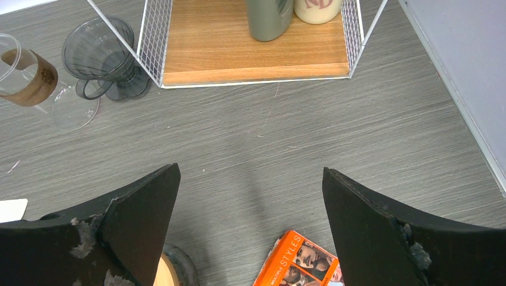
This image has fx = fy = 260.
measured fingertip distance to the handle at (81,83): 33 cm
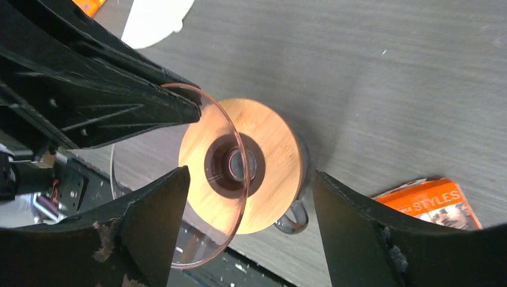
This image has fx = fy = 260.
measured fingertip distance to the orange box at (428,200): 20 cm
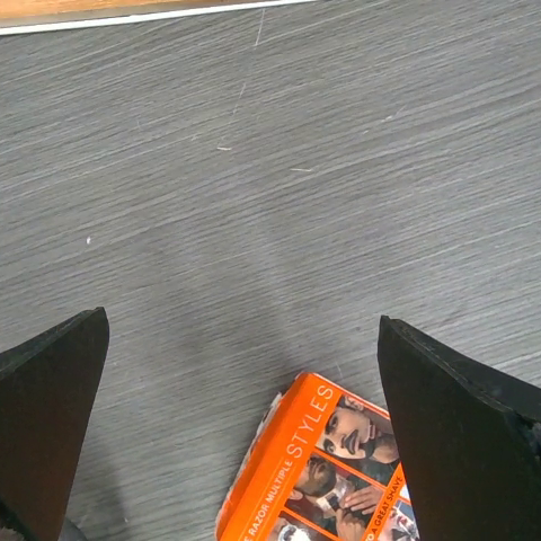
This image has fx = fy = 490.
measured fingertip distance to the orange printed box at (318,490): 13 cm
